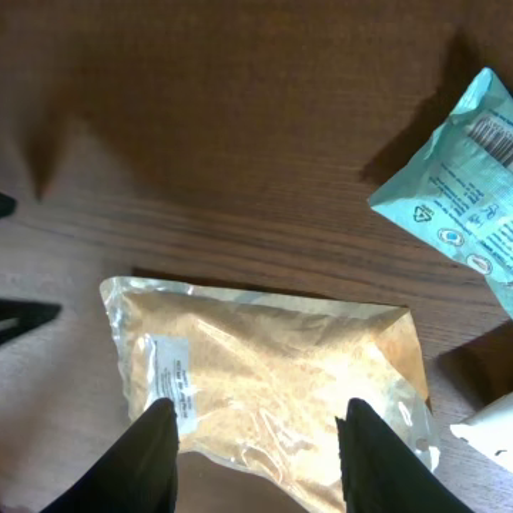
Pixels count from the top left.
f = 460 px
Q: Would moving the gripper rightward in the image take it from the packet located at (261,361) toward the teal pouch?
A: yes
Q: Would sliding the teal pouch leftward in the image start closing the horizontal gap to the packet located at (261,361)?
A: yes
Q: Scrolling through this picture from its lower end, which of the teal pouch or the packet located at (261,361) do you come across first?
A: the packet
